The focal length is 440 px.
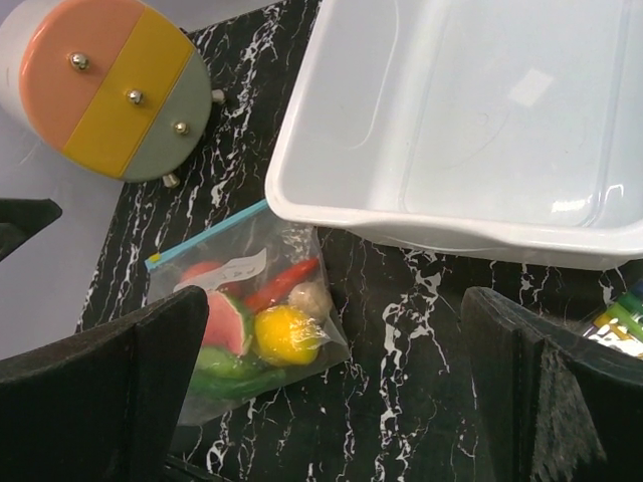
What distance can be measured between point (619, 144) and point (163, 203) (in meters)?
0.633

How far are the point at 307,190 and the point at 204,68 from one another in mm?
368

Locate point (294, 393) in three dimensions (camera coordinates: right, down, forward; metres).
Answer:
(-0.028, 0.166, 0.475)

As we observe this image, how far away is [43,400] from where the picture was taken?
0.239ft

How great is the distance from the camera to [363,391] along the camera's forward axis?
432mm

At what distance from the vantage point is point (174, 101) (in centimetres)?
64.2

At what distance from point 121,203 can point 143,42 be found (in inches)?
12.20

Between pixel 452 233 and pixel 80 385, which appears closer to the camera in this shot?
pixel 80 385

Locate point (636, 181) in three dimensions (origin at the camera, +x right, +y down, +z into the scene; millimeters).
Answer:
(266, -51, 345)

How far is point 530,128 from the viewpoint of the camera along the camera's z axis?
16.34 inches

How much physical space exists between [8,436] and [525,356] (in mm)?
95

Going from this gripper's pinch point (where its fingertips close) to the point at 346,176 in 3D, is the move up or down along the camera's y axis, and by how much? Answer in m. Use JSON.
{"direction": "up", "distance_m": 0.085}

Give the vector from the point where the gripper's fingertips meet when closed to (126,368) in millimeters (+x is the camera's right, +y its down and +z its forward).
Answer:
(-47, 9, -51)

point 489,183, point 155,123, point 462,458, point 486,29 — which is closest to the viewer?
point 462,458

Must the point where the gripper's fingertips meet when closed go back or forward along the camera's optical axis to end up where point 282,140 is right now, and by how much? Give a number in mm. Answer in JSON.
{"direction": "forward", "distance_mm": 246}

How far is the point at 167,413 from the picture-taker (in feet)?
0.395

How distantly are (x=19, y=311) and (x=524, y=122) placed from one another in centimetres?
78.7

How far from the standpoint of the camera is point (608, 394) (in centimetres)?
6.4

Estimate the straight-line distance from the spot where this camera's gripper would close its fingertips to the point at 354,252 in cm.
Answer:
34.2

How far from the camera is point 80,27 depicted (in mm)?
539

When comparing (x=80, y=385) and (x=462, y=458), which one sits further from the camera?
(x=462, y=458)

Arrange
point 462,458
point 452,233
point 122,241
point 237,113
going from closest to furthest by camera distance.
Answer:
point 452,233 < point 462,458 < point 237,113 < point 122,241

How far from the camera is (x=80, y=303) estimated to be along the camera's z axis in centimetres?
77.4

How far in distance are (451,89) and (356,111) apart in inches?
4.61

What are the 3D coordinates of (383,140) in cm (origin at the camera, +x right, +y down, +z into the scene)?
(7.1, -11.5, 49.3)

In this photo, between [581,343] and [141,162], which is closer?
[581,343]

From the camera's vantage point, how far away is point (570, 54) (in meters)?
0.416
